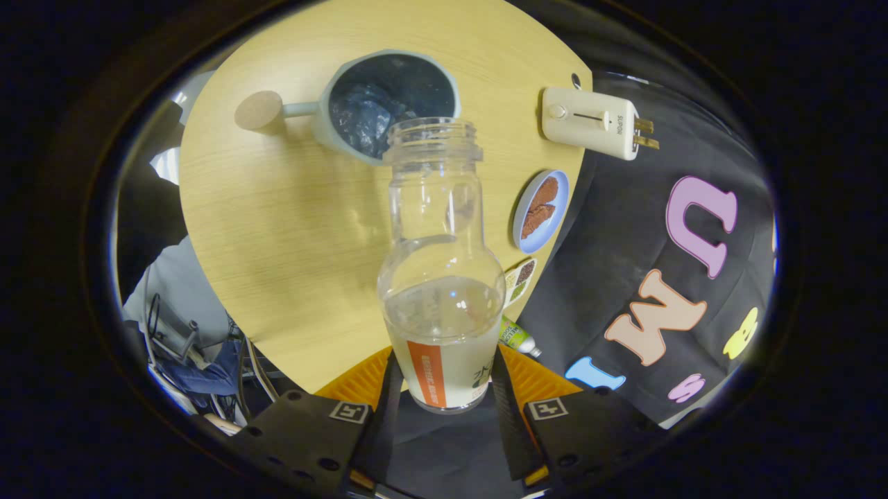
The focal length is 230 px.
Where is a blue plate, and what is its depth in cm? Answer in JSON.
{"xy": [531, 243], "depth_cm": 47.5}
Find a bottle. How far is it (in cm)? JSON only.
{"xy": [442, 281], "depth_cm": 8.7}
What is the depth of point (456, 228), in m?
0.085
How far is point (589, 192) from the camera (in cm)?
67.5
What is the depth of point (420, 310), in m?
0.087
